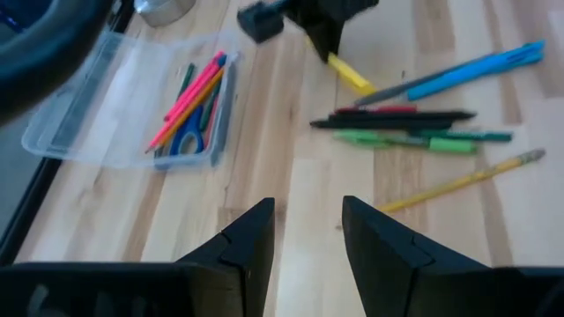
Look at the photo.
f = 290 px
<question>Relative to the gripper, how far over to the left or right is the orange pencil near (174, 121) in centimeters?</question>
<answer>16.1 to the left</answer>
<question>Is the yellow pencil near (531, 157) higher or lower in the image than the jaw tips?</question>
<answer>higher</answer>
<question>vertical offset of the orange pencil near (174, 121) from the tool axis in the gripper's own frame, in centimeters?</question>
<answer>2.7 down</answer>
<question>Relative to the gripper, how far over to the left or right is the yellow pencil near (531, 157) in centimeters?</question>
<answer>20.7 to the right</answer>
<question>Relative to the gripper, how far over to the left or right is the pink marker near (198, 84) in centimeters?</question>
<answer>13.5 to the left</answer>
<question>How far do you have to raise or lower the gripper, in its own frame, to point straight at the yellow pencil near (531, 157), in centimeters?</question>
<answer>2.6 down</answer>
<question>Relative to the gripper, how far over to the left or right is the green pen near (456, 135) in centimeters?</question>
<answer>15.6 to the right</answer>
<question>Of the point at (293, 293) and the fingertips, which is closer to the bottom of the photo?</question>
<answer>the point at (293, 293)</answer>
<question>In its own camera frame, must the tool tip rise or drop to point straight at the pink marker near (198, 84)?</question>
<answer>up</answer>
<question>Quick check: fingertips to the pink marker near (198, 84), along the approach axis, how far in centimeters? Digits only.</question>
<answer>33.0</answer>
